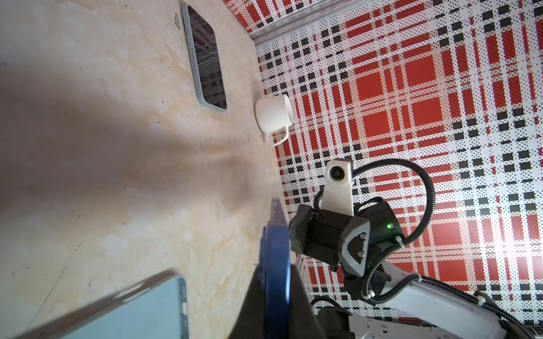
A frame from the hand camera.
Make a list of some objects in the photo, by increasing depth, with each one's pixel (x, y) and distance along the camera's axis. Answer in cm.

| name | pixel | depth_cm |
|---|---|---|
| smartphone | [201, 39] | 31.4 |
| white mug | [273, 114] | 50.4 |

